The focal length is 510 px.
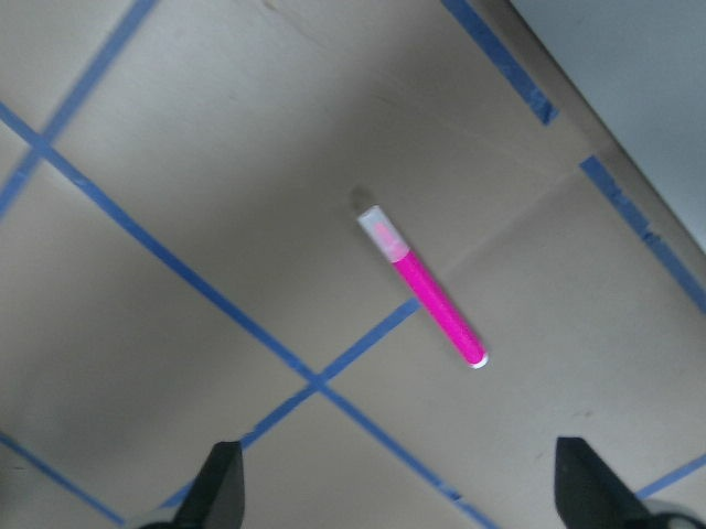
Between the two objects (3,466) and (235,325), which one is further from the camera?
(3,466)

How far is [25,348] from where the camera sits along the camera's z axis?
16.53 inches

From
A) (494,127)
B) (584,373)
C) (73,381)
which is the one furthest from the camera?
(73,381)

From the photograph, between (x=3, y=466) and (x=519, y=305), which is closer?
(x=519, y=305)

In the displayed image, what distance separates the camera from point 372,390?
41.3cm

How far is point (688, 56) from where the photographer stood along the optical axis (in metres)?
0.29

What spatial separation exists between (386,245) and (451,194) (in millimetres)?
56

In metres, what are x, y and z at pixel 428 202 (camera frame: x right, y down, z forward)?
(0.049, -0.043, 0.344)

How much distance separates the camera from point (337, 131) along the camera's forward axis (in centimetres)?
32.9

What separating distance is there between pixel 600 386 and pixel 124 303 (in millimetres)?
374

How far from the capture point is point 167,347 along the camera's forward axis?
1.347 ft

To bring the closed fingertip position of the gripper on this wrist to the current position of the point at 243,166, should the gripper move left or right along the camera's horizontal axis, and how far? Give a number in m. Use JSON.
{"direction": "left", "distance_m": 0.088}

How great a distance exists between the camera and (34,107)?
33.7 cm

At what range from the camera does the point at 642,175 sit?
32.5cm

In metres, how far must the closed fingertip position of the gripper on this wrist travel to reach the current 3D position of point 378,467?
0.31

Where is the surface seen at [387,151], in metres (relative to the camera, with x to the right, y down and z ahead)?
(0.021, -0.075, 0.332)

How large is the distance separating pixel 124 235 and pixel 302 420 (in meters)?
0.20

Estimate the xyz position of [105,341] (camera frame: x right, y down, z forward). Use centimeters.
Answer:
(-20.2, 6.0, 41.2)

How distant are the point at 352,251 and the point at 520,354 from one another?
5.93 inches

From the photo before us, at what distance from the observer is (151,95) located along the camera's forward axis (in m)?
0.33

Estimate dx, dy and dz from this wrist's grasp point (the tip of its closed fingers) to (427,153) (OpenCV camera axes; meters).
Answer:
(0.034, -0.131, 0.171)

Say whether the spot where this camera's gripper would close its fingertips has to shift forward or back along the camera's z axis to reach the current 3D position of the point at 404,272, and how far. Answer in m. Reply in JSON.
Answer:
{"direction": "forward", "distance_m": 0.200}

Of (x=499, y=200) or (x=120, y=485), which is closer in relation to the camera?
(x=499, y=200)

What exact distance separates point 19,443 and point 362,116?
16.84 inches

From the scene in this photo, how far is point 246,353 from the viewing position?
0.41 metres

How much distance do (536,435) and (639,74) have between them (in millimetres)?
281

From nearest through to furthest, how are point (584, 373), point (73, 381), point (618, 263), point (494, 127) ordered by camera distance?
1. point (494, 127)
2. point (618, 263)
3. point (584, 373)
4. point (73, 381)
